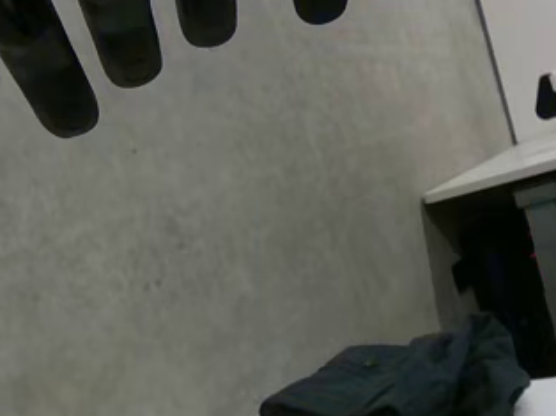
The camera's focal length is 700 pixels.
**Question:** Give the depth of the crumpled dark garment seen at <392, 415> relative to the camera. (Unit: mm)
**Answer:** 572 mm

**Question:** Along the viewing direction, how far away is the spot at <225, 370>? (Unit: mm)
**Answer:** 1006 mm

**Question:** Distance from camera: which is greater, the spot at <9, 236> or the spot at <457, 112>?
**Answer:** the spot at <457, 112>

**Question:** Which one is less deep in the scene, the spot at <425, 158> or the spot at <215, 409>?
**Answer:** the spot at <215, 409>

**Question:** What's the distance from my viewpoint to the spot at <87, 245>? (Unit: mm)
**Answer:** 862 mm

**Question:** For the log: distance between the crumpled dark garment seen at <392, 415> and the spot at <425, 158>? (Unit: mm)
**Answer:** 1363 mm

